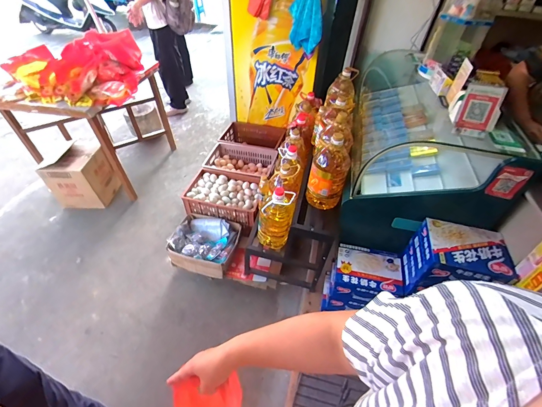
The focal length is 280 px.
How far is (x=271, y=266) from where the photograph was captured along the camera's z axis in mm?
1603

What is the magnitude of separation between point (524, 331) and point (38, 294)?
6.730 feet

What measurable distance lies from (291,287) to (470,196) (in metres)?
0.967

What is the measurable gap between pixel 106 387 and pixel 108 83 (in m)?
1.613

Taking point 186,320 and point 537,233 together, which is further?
point 186,320

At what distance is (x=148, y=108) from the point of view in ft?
8.545

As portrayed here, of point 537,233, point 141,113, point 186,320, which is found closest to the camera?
point 537,233

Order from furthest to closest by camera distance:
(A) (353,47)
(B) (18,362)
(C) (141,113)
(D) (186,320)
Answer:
(C) (141,113) → (A) (353,47) → (D) (186,320) → (B) (18,362)

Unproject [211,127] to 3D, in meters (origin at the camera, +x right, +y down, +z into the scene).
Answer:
(-0.591, -0.754, 2.836)

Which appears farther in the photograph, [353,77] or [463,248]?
[353,77]

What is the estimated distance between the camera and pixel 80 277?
65.22 inches

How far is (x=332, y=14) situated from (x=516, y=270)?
1993mm

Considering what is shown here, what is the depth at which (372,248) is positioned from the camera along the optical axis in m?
1.287

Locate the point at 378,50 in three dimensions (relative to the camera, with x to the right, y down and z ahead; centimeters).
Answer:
(76.9, -109.5, 203.3)

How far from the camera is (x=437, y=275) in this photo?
102.3cm

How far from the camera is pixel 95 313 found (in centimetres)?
151.6

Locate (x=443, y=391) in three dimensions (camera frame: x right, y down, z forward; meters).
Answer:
(0.128, 0.139, 0.210)

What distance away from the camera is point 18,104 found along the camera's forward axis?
5.472 ft

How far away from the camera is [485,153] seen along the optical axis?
0.924m

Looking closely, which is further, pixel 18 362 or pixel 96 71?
pixel 96 71

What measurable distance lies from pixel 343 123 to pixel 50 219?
6.655 ft

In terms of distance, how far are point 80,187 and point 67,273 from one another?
584mm

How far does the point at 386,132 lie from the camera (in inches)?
53.21
